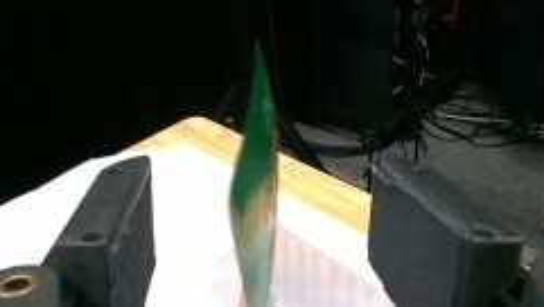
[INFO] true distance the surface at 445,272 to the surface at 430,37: 2.00 m
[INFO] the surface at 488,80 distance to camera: 1.91 m
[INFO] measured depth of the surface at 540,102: 1.58 m
